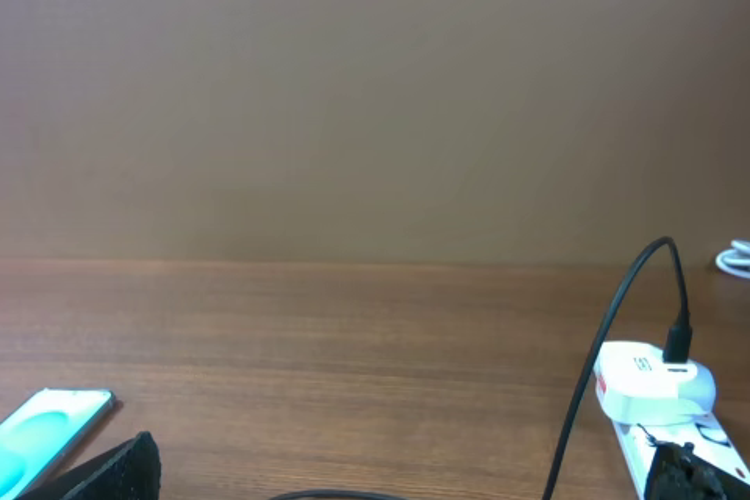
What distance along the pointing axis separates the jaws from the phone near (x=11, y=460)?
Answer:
About 0.187 metres.
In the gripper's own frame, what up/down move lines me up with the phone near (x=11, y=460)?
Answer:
Down: 0.184 metres.
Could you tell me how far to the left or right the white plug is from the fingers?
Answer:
Right: 0.159 metres.
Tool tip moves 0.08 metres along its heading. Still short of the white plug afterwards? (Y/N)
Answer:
Y.
